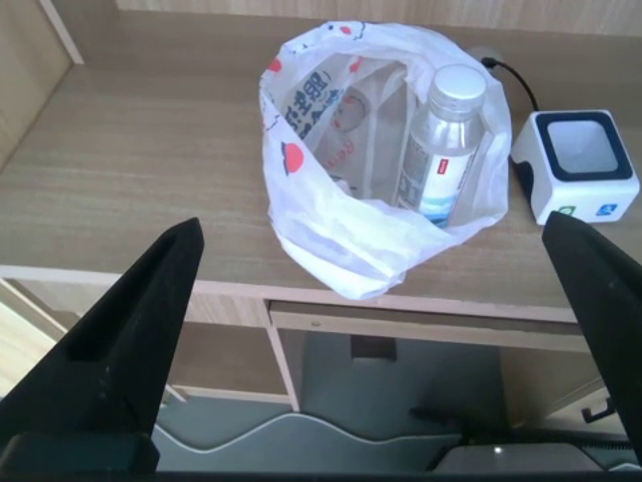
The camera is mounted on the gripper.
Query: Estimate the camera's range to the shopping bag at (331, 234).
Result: 38.5 centimetres.
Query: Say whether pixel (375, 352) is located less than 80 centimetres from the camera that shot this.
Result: Nope.
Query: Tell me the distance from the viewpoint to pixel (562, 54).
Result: 65.3 centimetres.
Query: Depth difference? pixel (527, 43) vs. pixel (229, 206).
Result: 17.6 centimetres.
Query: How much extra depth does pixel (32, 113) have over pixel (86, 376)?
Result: 49.2 centimetres.
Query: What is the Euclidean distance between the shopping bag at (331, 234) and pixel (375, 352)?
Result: 79.6 centimetres.
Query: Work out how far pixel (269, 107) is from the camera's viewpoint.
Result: 41.5 centimetres.
